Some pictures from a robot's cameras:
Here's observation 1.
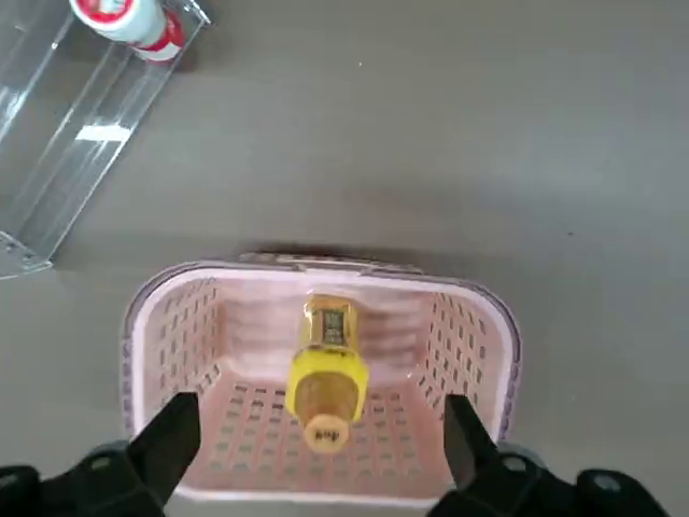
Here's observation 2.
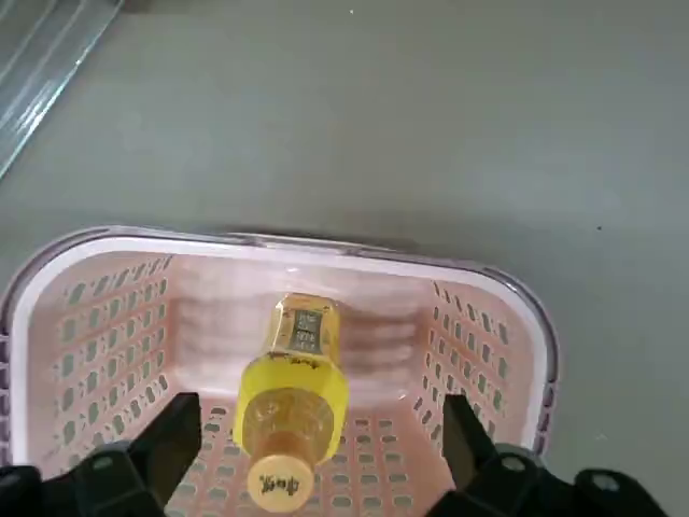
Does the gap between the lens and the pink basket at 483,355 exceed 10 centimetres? Yes.
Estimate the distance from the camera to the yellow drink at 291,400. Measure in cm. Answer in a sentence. The z-distance from the camera to the yellow drink at 291,400 is 21.3 centimetres.
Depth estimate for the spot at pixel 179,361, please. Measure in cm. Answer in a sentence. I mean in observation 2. Seen from the camera, the spot at pixel 179,361 lies at a depth of 38.9 centimetres.
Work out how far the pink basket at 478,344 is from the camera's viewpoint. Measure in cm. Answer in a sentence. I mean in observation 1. The pink basket at 478,344 appears at a camera distance of 35.6 centimetres.
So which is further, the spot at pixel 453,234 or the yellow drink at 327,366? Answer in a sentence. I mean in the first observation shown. Comparing the spot at pixel 453,234 with the yellow drink at 327,366, the object at greater depth is the spot at pixel 453,234.
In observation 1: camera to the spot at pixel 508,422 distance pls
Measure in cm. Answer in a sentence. The spot at pixel 508,422 is at a depth of 33.1 centimetres.
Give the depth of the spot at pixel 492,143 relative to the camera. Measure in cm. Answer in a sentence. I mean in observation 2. The distance from the camera to the spot at pixel 492,143 is 38.0 centimetres.
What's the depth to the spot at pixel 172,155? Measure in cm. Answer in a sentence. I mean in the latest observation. The camera's distance to the spot at pixel 172,155 comes out to 36.5 centimetres.
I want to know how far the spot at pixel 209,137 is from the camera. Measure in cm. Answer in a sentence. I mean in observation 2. Seen from the camera, the spot at pixel 209,137 lies at a depth of 36.4 centimetres.
